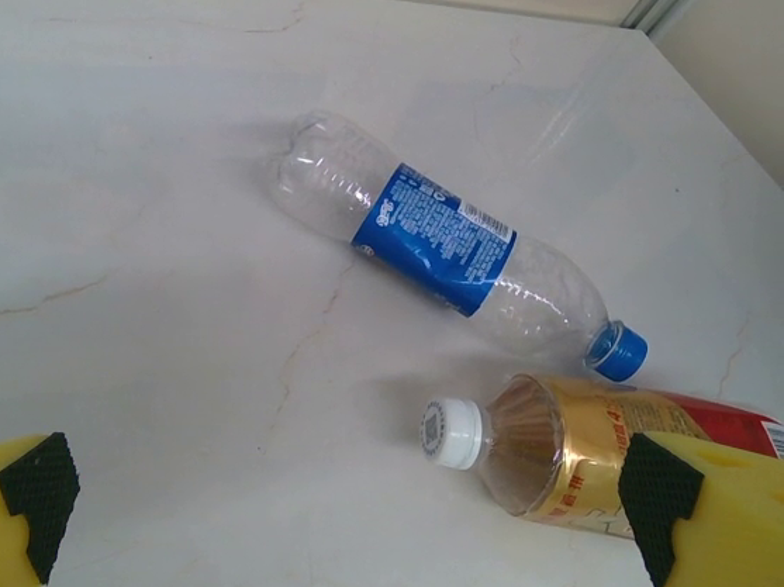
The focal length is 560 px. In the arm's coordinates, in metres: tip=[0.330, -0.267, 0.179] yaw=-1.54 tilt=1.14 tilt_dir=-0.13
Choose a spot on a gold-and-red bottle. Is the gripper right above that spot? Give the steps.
Gold-and-red bottle: pixel (580, 461)
Spot straight below the gripper: (208, 586)
Gap right in the image ≈ 0.137 m
Gap up in the image ≈ 0.043 m
Image right, in the arm's axes = (cos(yaw), sin(yaw)) = (cos(-1.54), sin(-1.54)) = (0.031, -1.000)
Image up, in the arm's axes = (-sin(yaw), cos(yaw)) = (1.000, 0.031)
Move = gap right × image right + gap up × image up = 0.137 × (0.031, -1.000) + 0.043 × (1.000, 0.031) = (0.047, -0.136) m
Goal = tip + move = (0.330, -0.267) + (0.047, -0.136) = (0.377, -0.403) m
Length of the move = √(0.047² + (-0.136)²) = 0.144 m
Lined up (within 0.02 m)? 0.144 ≥ 0.02, so no
